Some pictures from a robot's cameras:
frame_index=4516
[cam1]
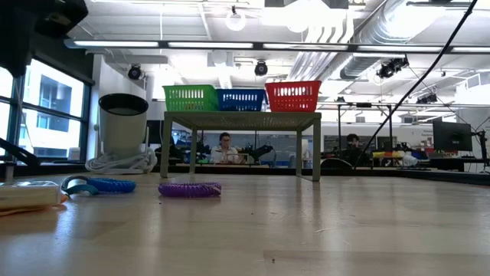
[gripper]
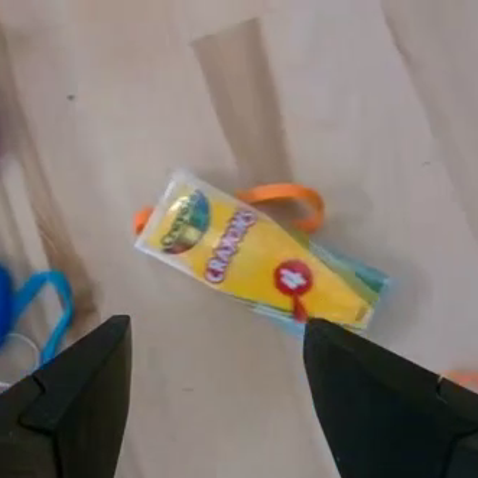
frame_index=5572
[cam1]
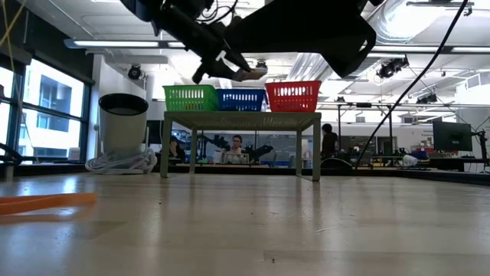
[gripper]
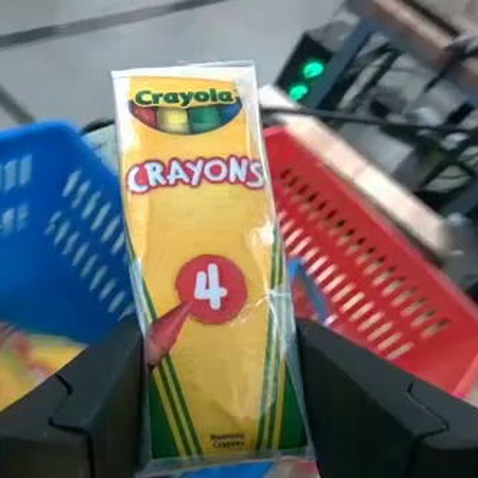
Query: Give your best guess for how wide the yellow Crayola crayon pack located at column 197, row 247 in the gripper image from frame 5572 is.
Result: 0.031 m
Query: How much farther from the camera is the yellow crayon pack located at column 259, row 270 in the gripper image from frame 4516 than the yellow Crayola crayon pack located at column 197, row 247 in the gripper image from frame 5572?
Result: 0.089 m
